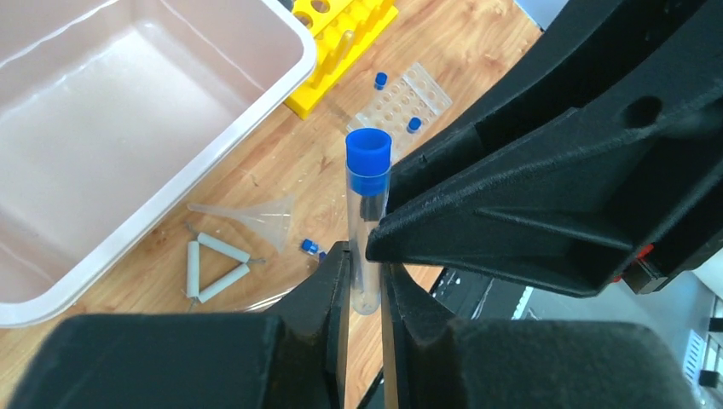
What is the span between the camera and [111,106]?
1.203 ft

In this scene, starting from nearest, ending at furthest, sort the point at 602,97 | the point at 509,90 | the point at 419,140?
the point at 602,97
the point at 509,90
the point at 419,140

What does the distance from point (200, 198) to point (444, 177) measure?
329 mm

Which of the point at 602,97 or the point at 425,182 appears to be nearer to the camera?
the point at 602,97

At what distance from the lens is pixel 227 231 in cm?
38.7

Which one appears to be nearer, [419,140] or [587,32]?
[587,32]

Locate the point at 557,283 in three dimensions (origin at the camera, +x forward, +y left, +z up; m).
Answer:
(0.122, -0.063, -0.025)

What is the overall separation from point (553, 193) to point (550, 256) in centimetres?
3.0

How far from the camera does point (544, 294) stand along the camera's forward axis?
537 mm

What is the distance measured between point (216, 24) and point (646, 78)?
1.218 feet

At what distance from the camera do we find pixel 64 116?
1.144 ft

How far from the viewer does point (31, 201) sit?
0.325 metres

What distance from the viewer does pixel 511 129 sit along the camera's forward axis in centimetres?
11.8

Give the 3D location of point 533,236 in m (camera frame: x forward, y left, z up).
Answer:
(0.120, -0.054, -0.009)

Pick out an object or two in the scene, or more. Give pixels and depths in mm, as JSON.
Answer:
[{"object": "funnel", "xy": [264, 213], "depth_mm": 407}, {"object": "white triangle", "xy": [223, 248], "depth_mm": 374}]

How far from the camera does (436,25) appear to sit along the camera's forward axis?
57.7 centimetres

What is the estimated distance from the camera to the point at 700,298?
2.260 feet

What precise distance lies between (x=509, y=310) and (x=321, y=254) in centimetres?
27.7
